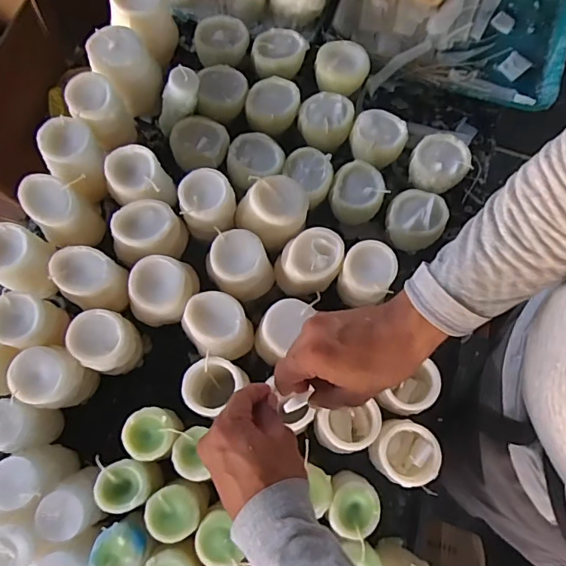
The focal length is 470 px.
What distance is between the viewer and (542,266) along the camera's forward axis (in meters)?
0.352

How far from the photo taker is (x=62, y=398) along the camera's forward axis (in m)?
0.493

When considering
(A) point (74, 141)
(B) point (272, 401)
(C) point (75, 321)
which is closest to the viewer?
(B) point (272, 401)

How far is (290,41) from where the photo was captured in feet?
2.087

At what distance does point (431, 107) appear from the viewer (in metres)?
0.673

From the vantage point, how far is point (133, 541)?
441 mm

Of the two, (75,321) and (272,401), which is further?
(75,321)

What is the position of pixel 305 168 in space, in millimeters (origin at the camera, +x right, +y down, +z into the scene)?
(28, -146, 603)

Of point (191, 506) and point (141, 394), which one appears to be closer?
point (191, 506)

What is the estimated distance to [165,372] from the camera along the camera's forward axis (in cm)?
60.5

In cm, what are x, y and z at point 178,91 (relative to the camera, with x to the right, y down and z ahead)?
(-12.9, -23.5, 58.0)

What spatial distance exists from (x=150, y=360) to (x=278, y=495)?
0.311 meters

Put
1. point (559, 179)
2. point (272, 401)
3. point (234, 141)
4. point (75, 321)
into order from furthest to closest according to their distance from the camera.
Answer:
point (234, 141) > point (75, 321) > point (272, 401) > point (559, 179)

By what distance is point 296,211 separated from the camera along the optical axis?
546mm

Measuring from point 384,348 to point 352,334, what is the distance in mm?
28

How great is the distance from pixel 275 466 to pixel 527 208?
0.880ft

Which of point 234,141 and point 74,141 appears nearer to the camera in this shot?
point 74,141

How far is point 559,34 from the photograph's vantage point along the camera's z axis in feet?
2.289

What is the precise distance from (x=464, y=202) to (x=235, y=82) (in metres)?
0.347

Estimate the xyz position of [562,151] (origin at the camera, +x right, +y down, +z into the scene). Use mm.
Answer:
(196, -92, 332)

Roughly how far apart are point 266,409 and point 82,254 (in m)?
0.265

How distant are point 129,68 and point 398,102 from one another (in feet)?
1.223

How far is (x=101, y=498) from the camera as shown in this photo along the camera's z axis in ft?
1.481
